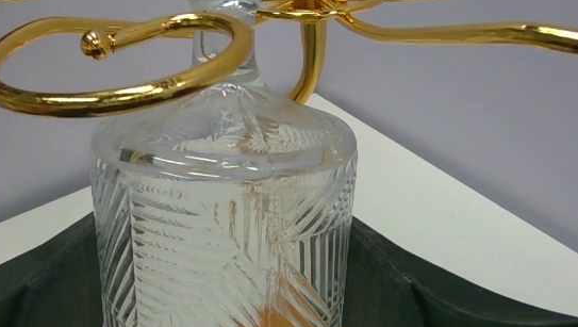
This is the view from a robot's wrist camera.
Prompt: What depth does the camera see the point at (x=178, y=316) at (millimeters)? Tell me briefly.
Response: In this image, the depth of the point at (x=178, y=316) is roughly 97mm.

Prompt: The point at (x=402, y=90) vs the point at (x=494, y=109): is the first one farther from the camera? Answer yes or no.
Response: yes

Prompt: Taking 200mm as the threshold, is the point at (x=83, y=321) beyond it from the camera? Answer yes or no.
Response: no

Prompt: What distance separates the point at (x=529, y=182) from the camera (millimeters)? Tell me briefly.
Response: The distance between the lens and the point at (x=529, y=182) is 517mm.

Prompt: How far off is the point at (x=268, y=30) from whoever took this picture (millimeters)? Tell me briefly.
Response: In camera coordinates, the point at (x=268, y=30) has a depth of 670mm.

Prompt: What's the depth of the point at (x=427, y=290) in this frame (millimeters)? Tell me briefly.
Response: From where the picture was taken, the point at (x=427, y=290) is about 89mm away.

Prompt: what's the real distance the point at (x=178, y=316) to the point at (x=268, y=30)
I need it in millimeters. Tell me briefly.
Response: From the point at (x=178, y=316) to the point at (x=268, y=30) it is 616mm.

